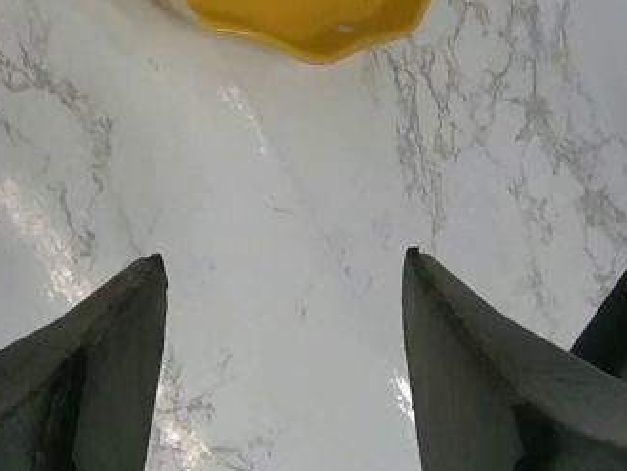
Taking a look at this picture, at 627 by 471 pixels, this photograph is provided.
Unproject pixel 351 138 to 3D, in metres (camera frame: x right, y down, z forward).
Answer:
(0.016, -0.040, 0.308)

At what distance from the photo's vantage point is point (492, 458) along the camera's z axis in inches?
3.40

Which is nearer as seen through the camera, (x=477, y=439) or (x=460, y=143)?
(x=477, y=439)

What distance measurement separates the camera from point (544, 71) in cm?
39.1

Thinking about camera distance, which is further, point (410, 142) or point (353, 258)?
point (410, 142)

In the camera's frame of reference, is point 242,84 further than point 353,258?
No

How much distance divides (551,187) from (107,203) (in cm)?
24.4

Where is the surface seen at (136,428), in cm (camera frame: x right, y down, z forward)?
(-2.8, 3.1, 12.1)

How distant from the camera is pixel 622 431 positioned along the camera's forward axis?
67 mm

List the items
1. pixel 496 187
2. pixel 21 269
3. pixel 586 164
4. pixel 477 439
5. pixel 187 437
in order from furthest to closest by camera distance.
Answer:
pixel 586 164 → pixel 496 187 → pixel 187 437 → pixel 21 269 → pixel 477 439

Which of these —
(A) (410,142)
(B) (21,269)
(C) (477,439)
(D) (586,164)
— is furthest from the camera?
(D) (586,164)

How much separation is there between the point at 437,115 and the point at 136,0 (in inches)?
5.94

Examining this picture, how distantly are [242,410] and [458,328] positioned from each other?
18.5 centimetres

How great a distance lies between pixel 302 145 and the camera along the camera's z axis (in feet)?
0.959

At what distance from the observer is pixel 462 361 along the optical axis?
10.0 cm

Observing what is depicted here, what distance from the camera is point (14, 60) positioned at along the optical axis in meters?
0.224

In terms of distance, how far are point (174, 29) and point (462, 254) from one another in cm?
17.0

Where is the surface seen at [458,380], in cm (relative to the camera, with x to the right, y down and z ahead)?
(1.9, 1.9, 10.3)

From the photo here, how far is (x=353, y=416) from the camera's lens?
1.013ft

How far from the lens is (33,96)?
228 millimetres

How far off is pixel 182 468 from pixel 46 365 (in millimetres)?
182

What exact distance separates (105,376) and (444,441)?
50 millimetres

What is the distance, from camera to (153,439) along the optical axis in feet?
0.835
